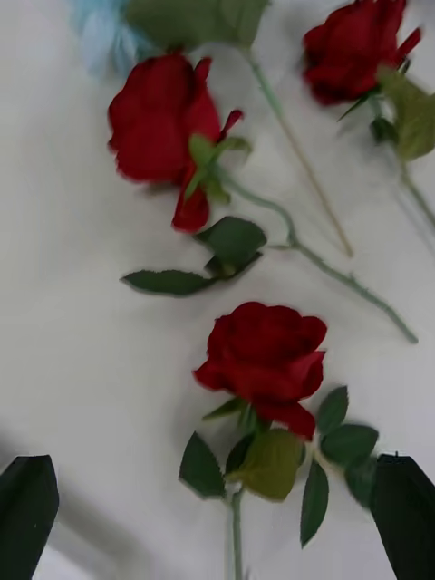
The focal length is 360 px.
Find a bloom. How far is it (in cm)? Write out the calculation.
Location: (348, 53)
Opposite edges: (338, 9), (374, 75)
Span in the image = sqrt((374 - 338)^2 + (75 - 9)^2) = 75 px
True span ≈ 5.4 cm
Depth = focal length * true span / span in the image = 360 * 5.4 / 75 = 25.9 cm
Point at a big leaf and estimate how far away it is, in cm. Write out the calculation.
Location: (198, 466)
Opposite edges: (185, 450), (216, 496)
Span in the image = sqrt((216 - 185)^2 + (496 - 450)^2) = 55 px
True span ≈ 3.9 cm
Depth = focal length * true span / span in the image = 360 * 3.9 / 55 = 25.5 cm
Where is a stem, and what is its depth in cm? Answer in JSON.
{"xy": [265, 85], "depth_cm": 28.2}
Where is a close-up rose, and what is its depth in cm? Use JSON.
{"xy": [153, 123], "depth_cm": 19.6}
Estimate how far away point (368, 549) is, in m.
0.30
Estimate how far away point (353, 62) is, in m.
0.25
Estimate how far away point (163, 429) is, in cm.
25.4
